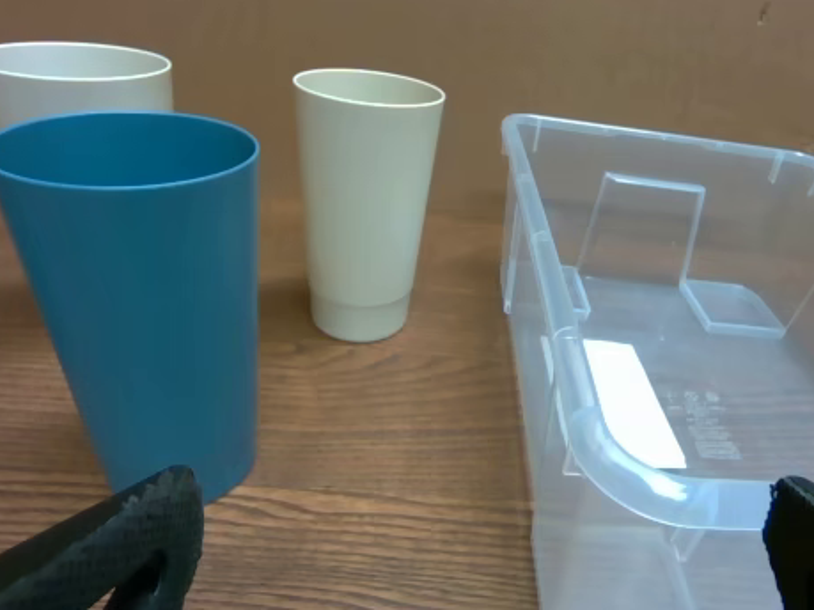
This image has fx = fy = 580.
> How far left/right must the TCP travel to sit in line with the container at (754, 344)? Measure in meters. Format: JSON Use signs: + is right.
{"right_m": 0.213}
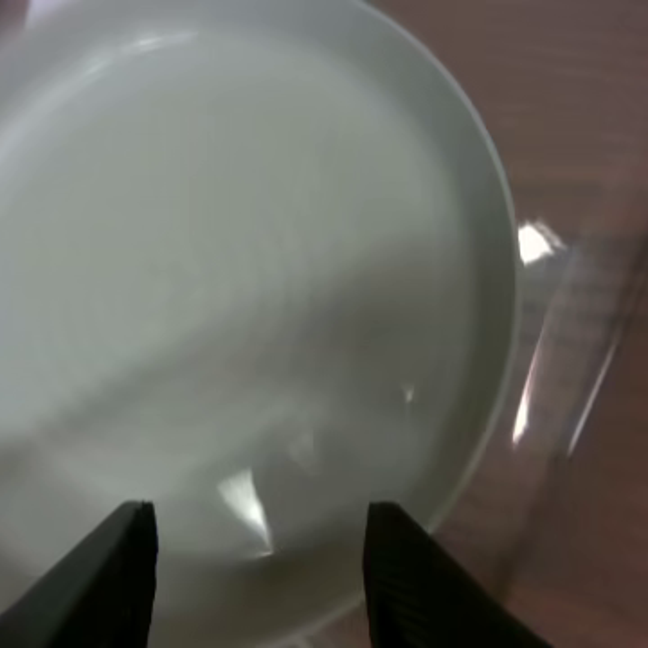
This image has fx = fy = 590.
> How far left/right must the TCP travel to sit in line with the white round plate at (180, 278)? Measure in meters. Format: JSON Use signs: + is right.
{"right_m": -0.023}
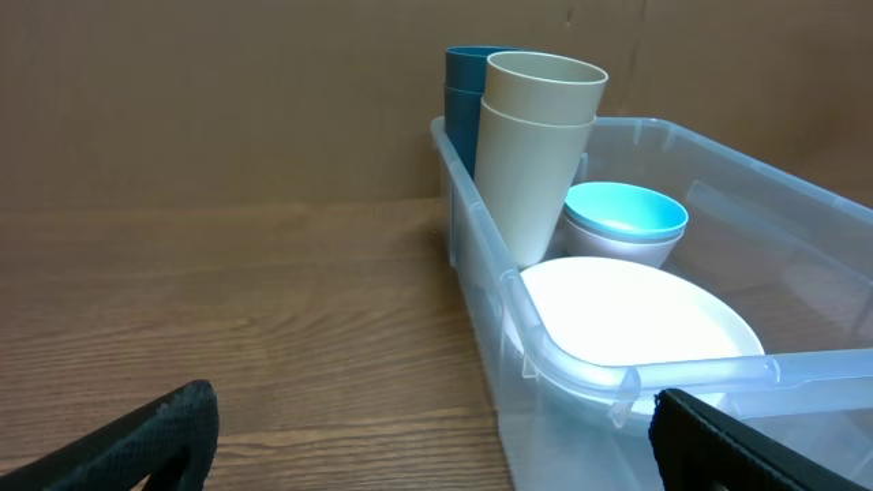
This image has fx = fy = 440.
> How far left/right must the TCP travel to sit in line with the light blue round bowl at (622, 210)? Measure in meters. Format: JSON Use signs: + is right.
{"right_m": 0.194}
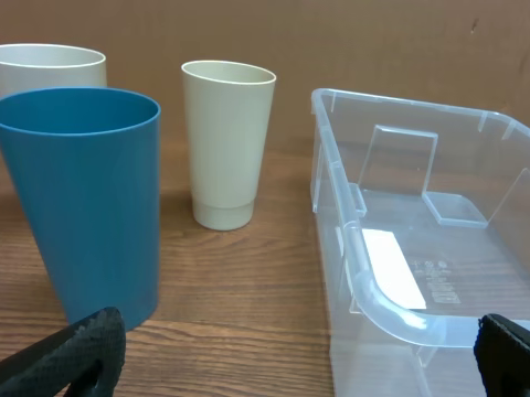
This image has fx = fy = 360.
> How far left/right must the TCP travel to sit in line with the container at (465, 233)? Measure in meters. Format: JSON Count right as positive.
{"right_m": 0.207}
